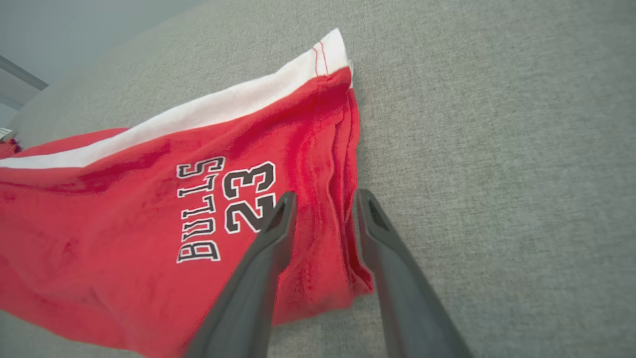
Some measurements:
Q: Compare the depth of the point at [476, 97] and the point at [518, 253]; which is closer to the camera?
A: the point at [518, 253]
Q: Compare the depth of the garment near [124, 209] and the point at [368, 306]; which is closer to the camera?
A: the point at [368, 306]
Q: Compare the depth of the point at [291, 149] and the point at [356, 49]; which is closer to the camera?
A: the point at [291, 149]
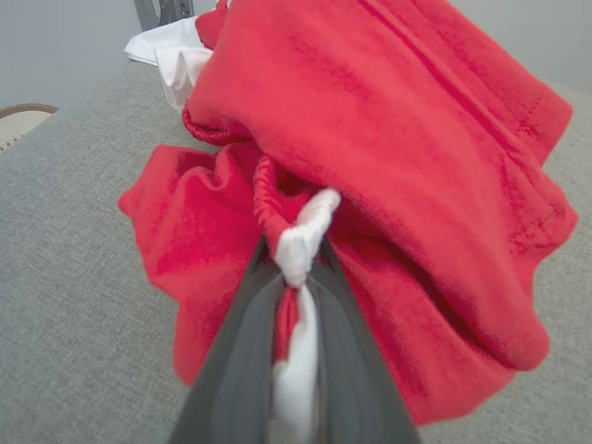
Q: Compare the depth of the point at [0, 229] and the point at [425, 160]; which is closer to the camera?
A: the point at [425, 160]
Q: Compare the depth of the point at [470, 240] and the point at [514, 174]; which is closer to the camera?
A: the point at [470, 240]
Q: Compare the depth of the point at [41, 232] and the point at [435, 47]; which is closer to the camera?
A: the point at [435, 47]
